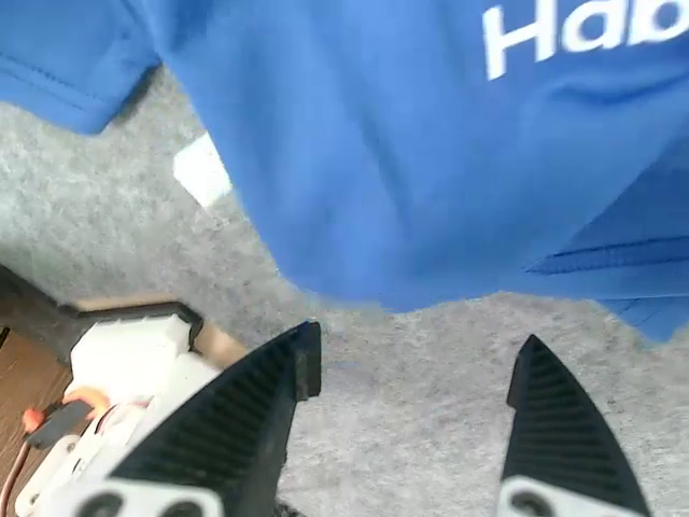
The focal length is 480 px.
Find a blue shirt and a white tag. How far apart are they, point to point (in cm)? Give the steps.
Blue shirt: pixel (387, 152), depth: about 16.1 cm
White tag: pixel (201, 170), depth: about 18.4 cm
Gap in the image plane: about 6.9 cm
Depth gap = 18.4 - 16.1 = 2.3 cm
Distance = sqrt(gap in the image plane^2 + depth gap^2) = sqrt(6.9^2 + 2.3^2) = 7.3 cm
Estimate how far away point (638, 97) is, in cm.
13.9
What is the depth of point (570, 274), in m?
0.17
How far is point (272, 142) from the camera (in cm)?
16.4
